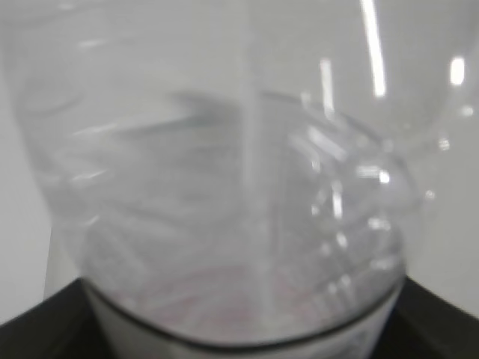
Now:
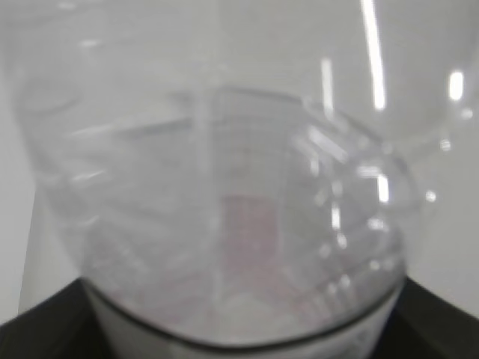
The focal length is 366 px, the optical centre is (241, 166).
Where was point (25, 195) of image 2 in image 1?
[35, 202]
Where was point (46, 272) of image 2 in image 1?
[57, 278]
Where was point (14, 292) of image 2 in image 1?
[27, 298]
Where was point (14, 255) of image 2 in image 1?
[26, 261]
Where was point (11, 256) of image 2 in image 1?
[23, 263]
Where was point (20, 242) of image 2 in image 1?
[31, 249]
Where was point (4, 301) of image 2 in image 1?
[17, 307]
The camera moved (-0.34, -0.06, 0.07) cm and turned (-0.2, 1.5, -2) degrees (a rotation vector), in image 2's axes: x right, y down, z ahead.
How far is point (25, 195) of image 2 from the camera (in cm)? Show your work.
Same point in image 1: (35, 202)
Lens distortion: small
Corrected for the turn = (35, 202) rotated by (0.2, -1.5, 2) degrees = (21, 194)
Parallax in x = 21 - 25 = -4 px, too small to triangulate
Estimated depth ≈ 23.1 cm
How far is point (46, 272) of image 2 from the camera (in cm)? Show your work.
Same point in image 1: (57, 278)
Lens distortion: small
Corrected for the turn = (57, 278) rotated by (0.2, -1.5, 2) degrees = (41, 271)
Parallax in x = 41 - 46 = -5 px, too small to triangulate
Estimated depth ≈ 24.9 cm
